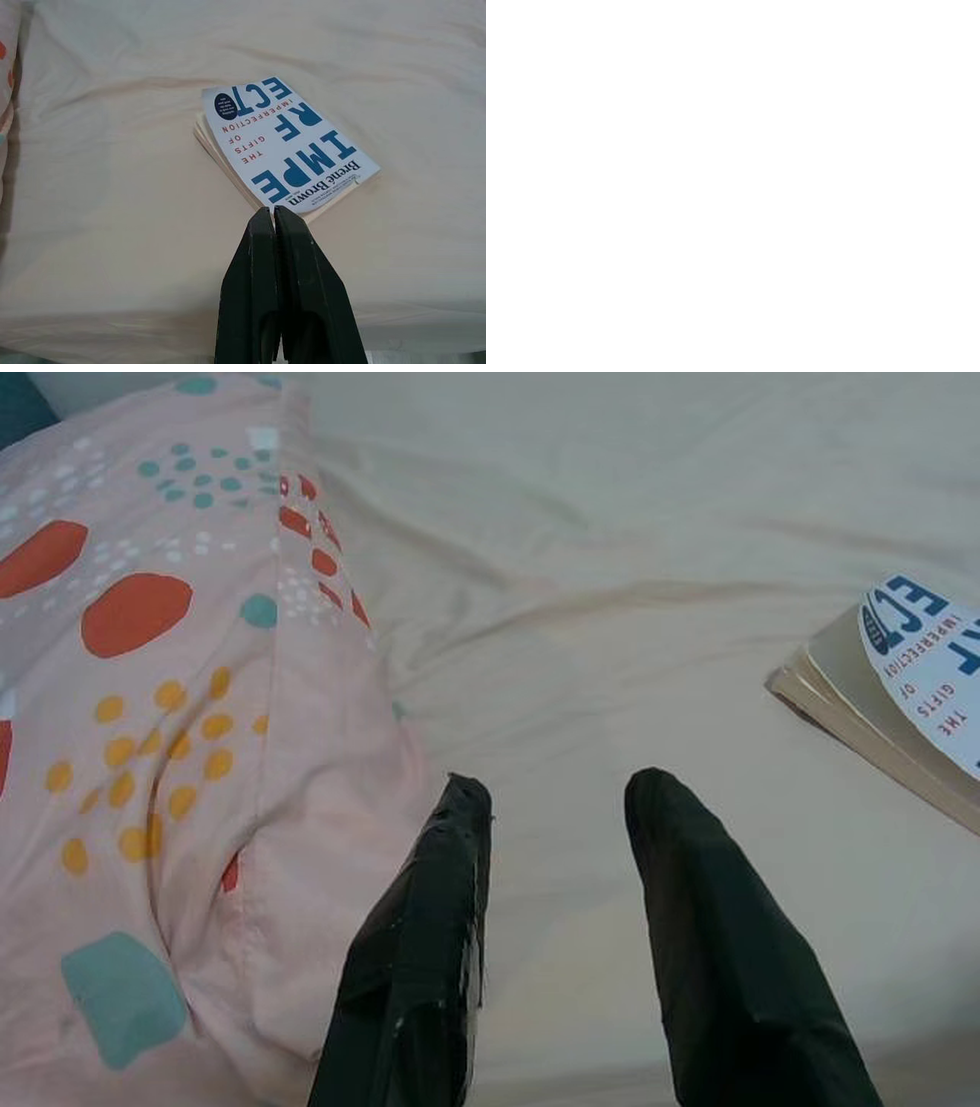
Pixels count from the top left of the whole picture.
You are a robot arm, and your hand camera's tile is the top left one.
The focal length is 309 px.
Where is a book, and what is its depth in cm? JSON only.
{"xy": [285, 144], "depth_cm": 36.6}
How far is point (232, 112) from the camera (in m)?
0.38
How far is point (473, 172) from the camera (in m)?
0.34
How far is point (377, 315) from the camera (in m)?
0.30
